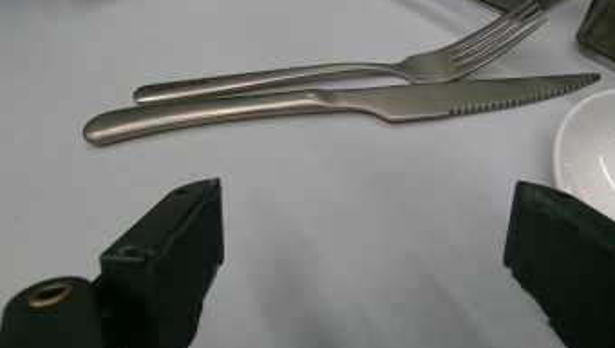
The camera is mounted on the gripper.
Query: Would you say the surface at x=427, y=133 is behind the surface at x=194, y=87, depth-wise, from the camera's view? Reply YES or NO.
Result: NO.
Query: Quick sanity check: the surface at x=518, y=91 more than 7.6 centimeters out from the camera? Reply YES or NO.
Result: YES.
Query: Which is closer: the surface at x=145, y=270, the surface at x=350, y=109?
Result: surface at x=145, y=270
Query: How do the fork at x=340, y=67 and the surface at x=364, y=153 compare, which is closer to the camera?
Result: surface at x=364, y=153
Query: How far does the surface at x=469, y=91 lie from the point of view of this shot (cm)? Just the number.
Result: 16.6
